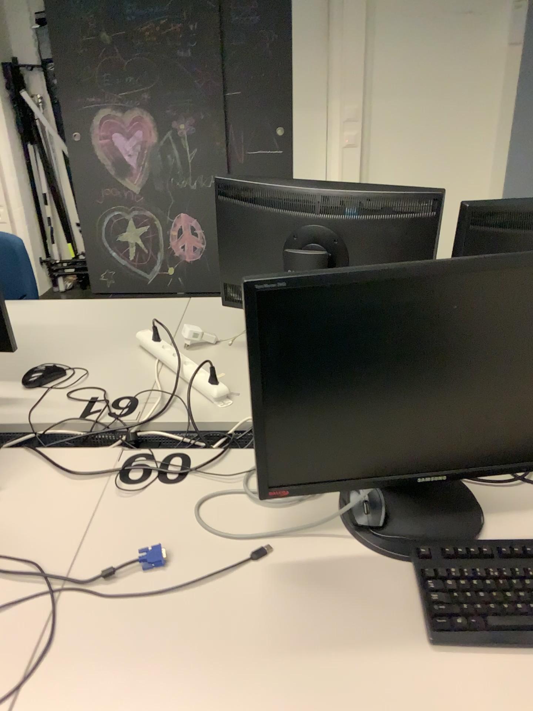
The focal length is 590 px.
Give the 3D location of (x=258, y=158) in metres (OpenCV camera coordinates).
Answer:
(-0.05, -1.22, 3.82)

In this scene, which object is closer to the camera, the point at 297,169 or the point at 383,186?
the point at 383,186

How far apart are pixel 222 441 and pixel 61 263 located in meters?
3.39

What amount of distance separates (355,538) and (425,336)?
0.38m

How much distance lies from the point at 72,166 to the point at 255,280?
3617 millimetres

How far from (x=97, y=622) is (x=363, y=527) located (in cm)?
45

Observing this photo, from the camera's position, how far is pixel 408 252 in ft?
4.53

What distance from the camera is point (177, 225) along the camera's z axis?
155 inches

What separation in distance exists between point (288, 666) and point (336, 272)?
0.53 meters

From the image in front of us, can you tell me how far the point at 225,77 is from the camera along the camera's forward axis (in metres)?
3.58

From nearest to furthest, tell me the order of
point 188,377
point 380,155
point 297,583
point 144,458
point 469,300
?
point 469,300, point 297,583, point 144,458, point 188,377, point 380,155

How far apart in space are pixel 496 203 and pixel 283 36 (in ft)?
8.72

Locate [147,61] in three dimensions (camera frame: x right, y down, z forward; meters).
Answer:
(-0.71, -1.72, 3.55)

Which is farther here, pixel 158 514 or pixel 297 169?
pixel 297 169

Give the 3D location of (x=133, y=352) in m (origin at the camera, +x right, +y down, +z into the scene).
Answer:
(-0.38, 0.01, 1.69)

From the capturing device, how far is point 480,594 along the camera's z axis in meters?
0.85

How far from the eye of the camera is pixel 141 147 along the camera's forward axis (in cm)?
376

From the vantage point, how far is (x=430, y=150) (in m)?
3.65

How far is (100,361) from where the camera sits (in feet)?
5.41

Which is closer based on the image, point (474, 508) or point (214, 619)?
point (214, 619)

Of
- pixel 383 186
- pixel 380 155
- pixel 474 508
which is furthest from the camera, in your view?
pixel 380 155

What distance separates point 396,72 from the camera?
3496 millimetres

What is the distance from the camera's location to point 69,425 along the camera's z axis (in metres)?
1.38
